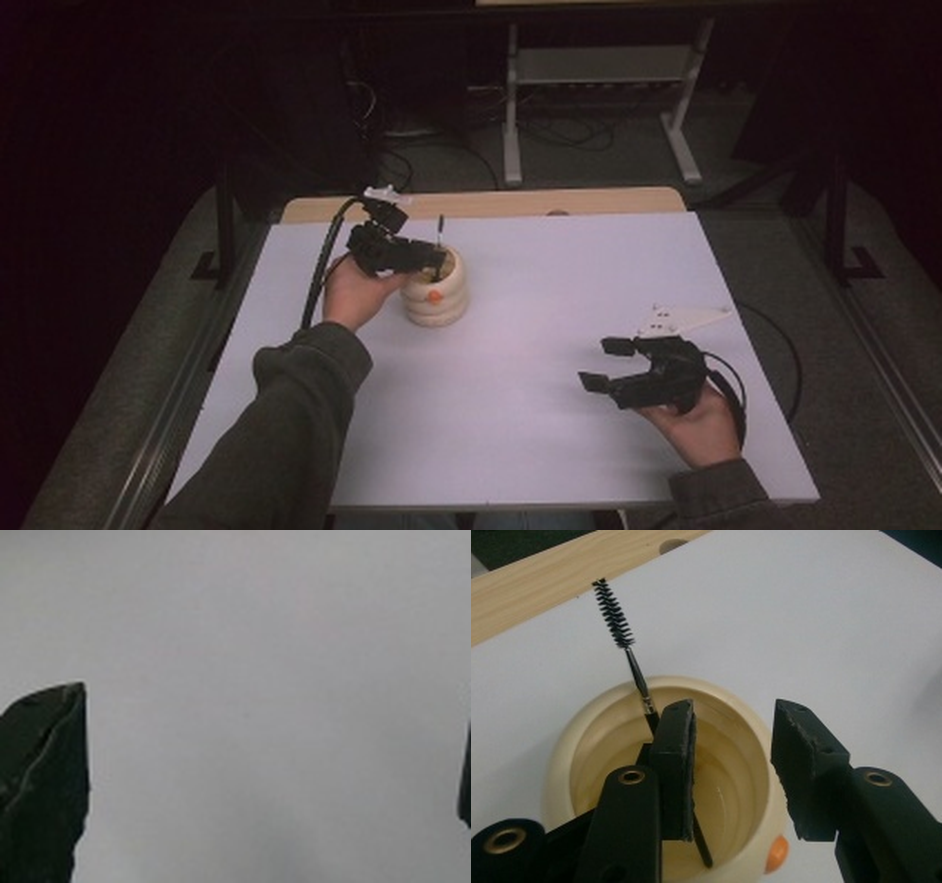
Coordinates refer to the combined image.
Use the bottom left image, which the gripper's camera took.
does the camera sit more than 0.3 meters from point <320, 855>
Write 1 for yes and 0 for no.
0
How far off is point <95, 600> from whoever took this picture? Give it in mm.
256 millimeters
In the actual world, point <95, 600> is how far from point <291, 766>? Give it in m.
0.114 meters
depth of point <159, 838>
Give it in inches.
7.5 inches
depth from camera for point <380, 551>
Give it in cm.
24.9 centimeters
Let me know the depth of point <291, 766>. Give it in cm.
19.8 centimeters
